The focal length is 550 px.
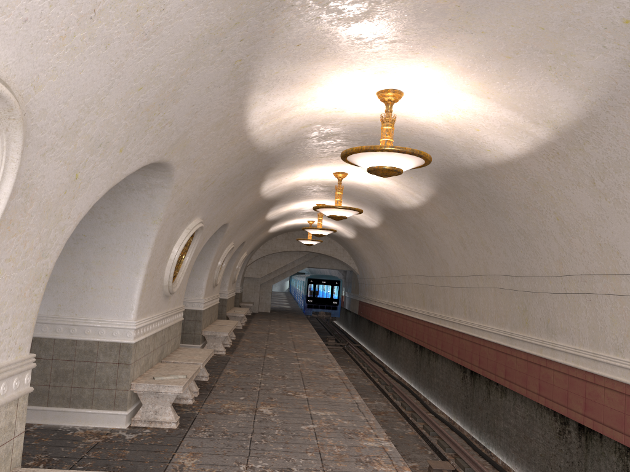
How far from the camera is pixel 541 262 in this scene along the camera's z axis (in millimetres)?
7747

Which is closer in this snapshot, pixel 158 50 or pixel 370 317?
pixel 158 50

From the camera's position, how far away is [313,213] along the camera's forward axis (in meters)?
18.1

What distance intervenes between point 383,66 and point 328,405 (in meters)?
5.06

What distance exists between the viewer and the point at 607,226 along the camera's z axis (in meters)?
5.96

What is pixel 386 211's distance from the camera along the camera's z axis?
13.4 metres

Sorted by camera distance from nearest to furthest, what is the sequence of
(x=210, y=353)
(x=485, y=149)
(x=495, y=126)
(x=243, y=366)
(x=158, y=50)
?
1. (x=158, y=50)
2. (x=495, y=126)
3. (x=485, y=149)
4. (x=210, y=353)
5. (x=243, y=366)

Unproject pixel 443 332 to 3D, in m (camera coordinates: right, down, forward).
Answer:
(3.01, 2.27, 12.78)

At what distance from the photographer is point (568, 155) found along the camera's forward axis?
18.8 feet

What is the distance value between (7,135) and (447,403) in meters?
11.7

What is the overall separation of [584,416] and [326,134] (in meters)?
5.00

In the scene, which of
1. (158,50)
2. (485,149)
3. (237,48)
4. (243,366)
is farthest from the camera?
(243,366)

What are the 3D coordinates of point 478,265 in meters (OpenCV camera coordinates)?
(3.05, 0.56, 10.16)

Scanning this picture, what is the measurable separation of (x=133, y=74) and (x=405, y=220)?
402 inches

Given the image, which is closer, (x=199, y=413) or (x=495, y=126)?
(x=495, y=126)

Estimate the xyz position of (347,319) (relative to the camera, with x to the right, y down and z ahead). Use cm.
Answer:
(180, 469, 3045)

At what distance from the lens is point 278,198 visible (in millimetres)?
12964

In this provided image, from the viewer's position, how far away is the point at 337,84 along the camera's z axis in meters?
5.72

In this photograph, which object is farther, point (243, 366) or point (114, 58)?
point (243, 366)

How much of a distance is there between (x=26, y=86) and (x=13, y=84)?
0.21 meters

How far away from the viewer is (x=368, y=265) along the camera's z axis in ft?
72.0

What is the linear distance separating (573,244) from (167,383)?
5243mm

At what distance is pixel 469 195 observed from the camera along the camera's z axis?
8.71m
